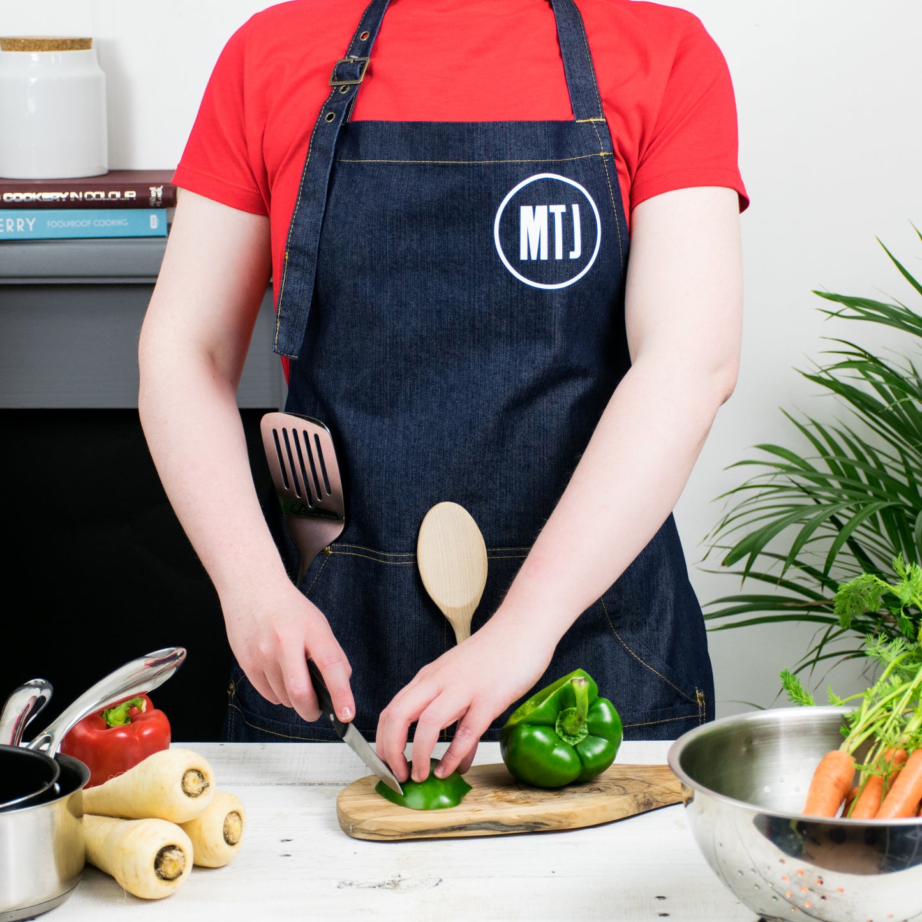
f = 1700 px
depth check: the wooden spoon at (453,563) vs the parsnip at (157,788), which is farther the wooden spoon
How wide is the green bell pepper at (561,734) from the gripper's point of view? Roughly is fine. approximately 8 cm
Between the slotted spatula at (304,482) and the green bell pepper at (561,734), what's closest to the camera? the green bell pepper
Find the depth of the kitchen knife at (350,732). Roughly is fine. approximately 129 cm
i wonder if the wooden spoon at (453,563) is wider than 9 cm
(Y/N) N
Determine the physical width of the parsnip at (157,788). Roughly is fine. approximately 5 cm
